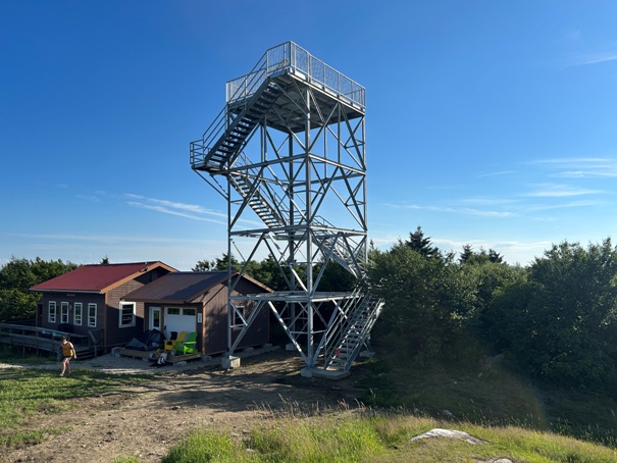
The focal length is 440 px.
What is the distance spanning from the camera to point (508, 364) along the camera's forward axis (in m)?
16.0

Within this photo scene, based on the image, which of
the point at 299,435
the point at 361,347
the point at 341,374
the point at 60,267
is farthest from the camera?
the point at 60,267

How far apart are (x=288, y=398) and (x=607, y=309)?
10981 mm

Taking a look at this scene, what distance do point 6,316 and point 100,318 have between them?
44.4 ft

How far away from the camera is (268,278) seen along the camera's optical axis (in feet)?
97.2

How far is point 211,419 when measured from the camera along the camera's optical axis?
11422mm

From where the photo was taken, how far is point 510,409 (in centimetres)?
1263

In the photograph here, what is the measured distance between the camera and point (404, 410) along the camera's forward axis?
1216cm

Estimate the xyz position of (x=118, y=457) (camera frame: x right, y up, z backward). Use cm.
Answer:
(-378, -450, -882)

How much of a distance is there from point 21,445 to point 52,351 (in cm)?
1575

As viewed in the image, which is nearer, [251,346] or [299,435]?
[299,435]

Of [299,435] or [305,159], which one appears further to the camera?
[305,159]

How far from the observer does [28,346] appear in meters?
24.8

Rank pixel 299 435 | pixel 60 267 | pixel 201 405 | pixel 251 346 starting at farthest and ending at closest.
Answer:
pixel 60 267 > pixel 251 346 > pixel 201 405 > pixel 299 435

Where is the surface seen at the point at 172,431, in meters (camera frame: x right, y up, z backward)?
(-3.20, -4.73, -10.45)

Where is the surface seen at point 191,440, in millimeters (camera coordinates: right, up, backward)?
(-2321, -4127, -8766)

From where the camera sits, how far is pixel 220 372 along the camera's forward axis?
1856 cm

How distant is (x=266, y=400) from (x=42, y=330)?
58.8 ft

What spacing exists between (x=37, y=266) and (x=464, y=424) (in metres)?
38.5

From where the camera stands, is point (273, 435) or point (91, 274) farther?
point (91, 274)

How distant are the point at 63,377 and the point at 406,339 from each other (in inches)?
530

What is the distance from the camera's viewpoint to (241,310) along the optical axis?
23.6 meters

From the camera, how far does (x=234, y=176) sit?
68.2ft
